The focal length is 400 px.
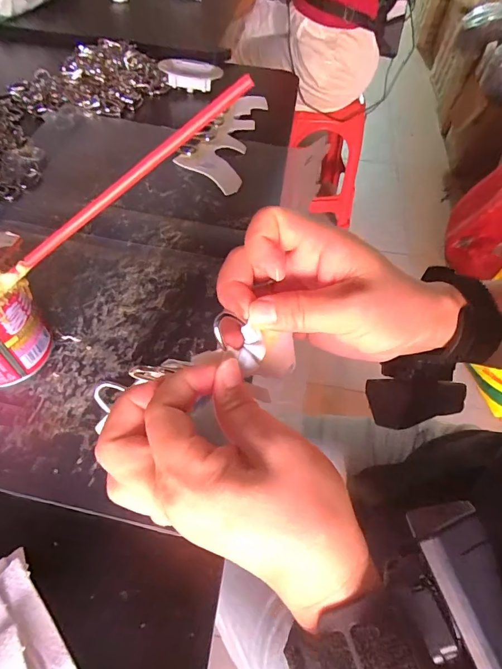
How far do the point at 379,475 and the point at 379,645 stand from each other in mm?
198

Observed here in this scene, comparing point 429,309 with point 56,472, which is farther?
point 56,472

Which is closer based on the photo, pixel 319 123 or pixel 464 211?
pixel 319 123

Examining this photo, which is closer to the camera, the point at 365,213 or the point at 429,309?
the point at 429,309

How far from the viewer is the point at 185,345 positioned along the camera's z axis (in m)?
0.312

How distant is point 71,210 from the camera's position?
38.8 cm

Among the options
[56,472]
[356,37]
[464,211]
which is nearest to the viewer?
[56,472]

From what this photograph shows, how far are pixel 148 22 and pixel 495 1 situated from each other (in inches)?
80.37

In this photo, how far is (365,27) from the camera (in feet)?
3.524

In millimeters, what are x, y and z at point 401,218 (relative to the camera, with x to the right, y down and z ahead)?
(690, -531, 1834)

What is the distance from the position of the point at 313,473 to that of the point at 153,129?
0.478 m

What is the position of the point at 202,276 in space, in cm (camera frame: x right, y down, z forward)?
(-4.3, -5.1, 35.1)

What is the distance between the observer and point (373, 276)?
0.650 ft

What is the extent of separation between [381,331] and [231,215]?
0.825 feet

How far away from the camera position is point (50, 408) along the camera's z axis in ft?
0.902

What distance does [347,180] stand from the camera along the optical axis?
4.865 ft

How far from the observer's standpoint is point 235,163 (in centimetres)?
50.5

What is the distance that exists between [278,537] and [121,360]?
194 mm

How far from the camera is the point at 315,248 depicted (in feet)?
0.673

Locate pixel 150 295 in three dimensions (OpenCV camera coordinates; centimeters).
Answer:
(-8.6, -3.3, 34.0)

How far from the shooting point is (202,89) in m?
0.549

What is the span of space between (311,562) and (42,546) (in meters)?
0.163

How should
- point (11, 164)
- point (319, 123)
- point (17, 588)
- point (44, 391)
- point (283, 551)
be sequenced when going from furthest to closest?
1. point (319, 123)
2. point (11, 164)
3. point (44, 391)
4. point (17, 588)
5. point (283, 551)
